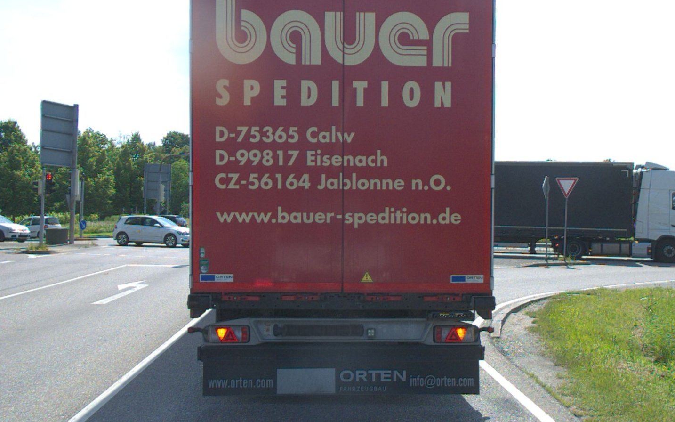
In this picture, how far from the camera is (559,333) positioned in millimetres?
10963

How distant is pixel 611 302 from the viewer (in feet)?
51.3

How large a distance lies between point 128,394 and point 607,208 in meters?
28.4

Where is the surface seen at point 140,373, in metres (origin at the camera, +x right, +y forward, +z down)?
(-1.97, 7.63, 1.55)

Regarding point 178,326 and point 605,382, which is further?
point 178,326

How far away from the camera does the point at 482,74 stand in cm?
632

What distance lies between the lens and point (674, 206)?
32432mm

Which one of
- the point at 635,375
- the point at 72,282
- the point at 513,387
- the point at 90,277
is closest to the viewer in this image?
the point at 513,387

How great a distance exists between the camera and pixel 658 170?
104 feet

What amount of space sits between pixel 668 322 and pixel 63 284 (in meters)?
12.4

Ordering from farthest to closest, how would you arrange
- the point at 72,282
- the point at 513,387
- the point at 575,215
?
1. the point at 575,215
2. the point at 72,282
3. the point at 513,387

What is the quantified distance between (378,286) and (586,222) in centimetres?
2757

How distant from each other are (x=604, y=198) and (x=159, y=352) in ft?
87.4

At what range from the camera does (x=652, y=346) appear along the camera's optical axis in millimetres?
12038

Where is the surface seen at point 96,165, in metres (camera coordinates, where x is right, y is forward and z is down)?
(-24.13, 76.31, -4.31)

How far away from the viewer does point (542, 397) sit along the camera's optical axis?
263 inches

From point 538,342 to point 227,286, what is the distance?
553 cm

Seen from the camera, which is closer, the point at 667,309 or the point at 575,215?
the point at 667,309

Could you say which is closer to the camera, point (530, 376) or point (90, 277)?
point (530, 376)

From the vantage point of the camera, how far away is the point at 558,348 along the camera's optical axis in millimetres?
9593

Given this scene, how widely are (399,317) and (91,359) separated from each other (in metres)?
3.41

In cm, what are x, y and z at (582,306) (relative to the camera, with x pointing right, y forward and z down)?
(475, 1467, 177)

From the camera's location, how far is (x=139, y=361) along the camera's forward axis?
8.14 m
